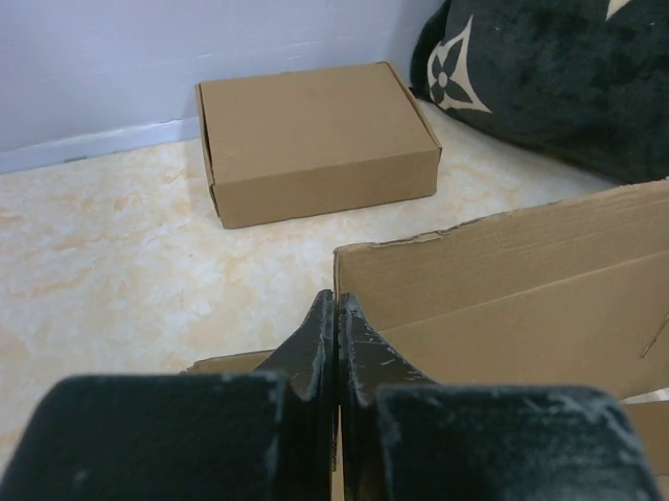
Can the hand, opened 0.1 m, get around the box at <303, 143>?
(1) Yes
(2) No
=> (2) No
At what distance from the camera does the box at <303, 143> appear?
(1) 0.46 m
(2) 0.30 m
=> (1) 0.46 m
